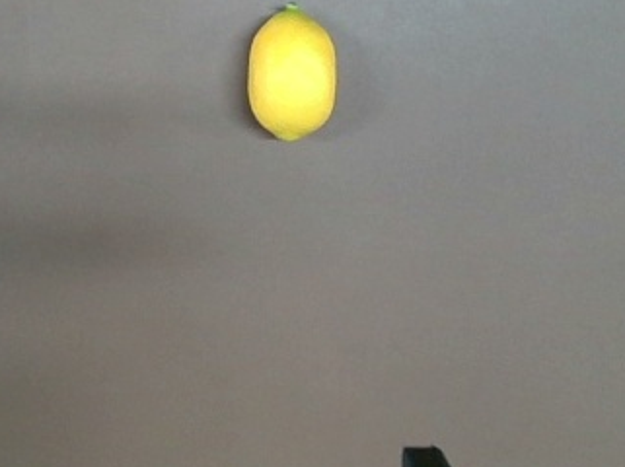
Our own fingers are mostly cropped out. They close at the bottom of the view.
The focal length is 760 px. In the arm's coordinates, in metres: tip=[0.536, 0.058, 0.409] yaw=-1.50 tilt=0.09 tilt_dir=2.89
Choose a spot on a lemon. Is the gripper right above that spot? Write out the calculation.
Lemon: pixel (291, 51)
Where the gripper would land: (228, 154)
Gap right in the picture: about 0.044 m
Gap up in the picture: about 0.077 m
Picture right, in the arm's axes = (cos(yaw), sin(yaw)) = (cos(-1.50), sin(-1.50)) = (0.071, -0.997)
Picture up, in the arm's axes = (-sin(yaw), cos(yaw)) = (0.997, 0.071)
Move = gap right * picture right + gap up * picture up = 0.044 * (0.071, -0.997) + 0.077 * (0.997, 0.071) = (0.080, -0.038) m
Goal = tip + move = (0.536, 0.058) + (0.080, -0.038) = (0.616, 0.020) m
Distance to move = sqrt(0.080^2 + (-0.038)^2) = 0.089 m
Lined up (within 0.02 m)? 0.089 >= 0.02, so no
